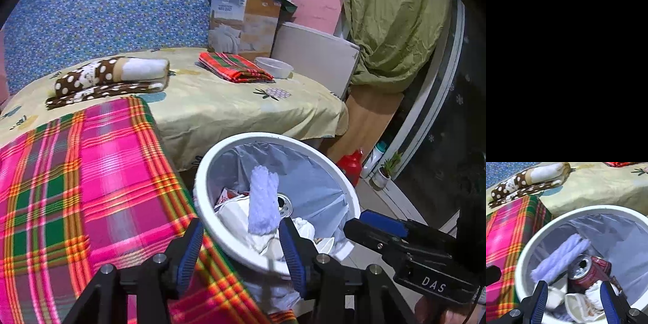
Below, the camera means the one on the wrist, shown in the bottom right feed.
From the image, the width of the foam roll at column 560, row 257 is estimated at 3 cm.
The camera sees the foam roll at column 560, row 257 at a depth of 23 cm.
